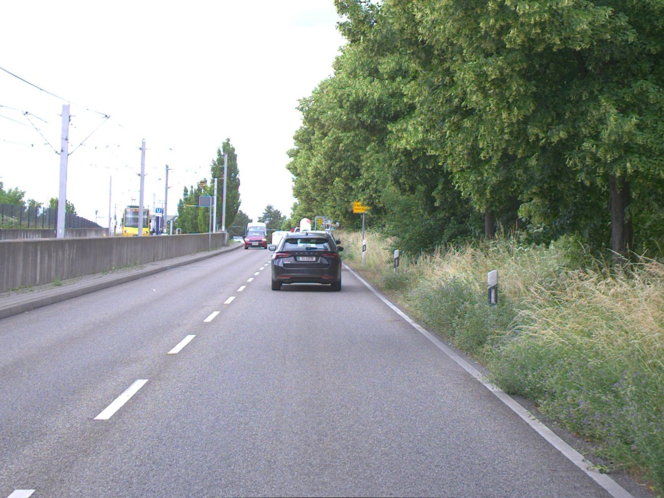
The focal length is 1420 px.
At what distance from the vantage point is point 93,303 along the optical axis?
1131 inches

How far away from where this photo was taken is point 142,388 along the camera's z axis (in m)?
13.5

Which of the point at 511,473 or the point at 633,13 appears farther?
the point at 633,13

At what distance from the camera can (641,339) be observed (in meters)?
11.2

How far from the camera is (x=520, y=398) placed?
13142mm

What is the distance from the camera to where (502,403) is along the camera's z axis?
12.7 meters

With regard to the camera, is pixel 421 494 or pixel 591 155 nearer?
pixel 421 494

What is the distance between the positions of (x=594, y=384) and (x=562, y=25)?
19.9ft

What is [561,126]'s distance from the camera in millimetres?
17425

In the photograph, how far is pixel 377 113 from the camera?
33.7m

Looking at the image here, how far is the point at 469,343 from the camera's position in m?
18.2

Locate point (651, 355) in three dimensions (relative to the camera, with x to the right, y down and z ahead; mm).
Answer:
(2498, 824, 11134)

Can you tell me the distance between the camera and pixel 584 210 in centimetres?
2023

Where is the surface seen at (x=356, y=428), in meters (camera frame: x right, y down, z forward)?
(0.19, 1.38, 11.07)

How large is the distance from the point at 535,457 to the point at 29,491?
3.45 meters

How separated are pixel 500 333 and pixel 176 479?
753 centimetres

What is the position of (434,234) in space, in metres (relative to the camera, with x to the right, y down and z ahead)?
(3.11, -0.44, 43.13)

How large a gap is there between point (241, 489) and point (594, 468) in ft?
7.42

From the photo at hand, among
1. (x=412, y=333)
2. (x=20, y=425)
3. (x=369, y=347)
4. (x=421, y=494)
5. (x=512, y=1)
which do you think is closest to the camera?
(x=421, y=494)

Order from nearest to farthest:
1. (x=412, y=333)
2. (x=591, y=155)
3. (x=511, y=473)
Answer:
(x=511, y=473) → (x=591, y=155) → (x=412, y=333)

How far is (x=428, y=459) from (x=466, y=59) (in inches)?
364

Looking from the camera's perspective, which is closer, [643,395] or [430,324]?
[643,395]

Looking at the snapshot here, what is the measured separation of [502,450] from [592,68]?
9.31 m
